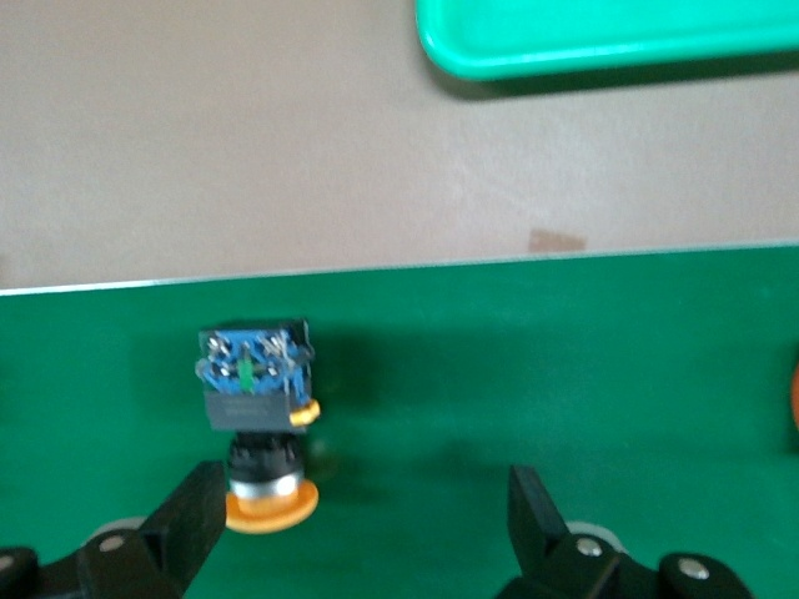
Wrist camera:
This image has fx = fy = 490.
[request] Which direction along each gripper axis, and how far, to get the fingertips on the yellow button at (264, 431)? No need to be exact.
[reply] 4 cm left; 1 cm up; 3 cm forward
